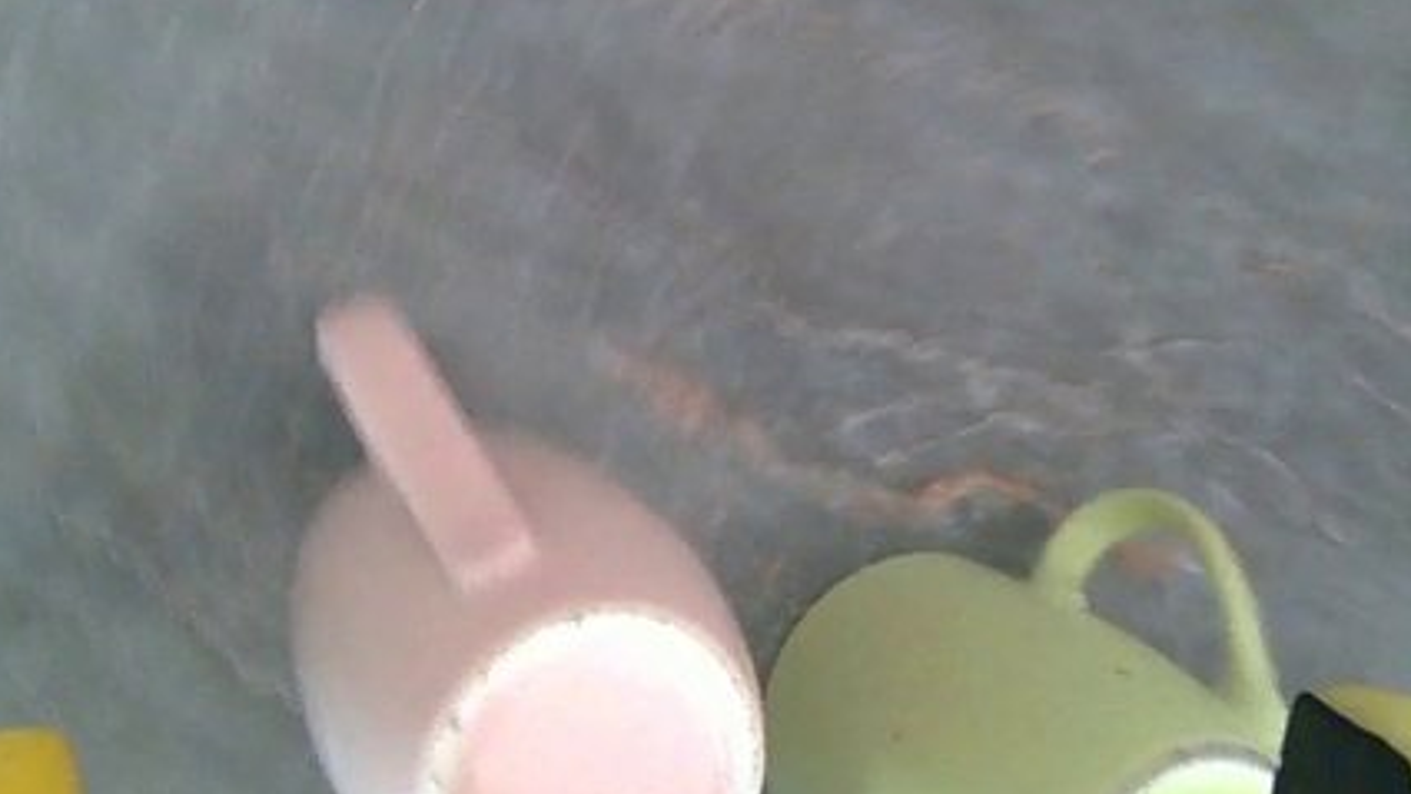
To fit around the handle seen at column 419, row 440, the fingers should spread 1.7 cm.
Taking depth into account, the handle seen at column 419, row 440 and the green mug seen at column 1000, row 772 are 12.2 cm apart.
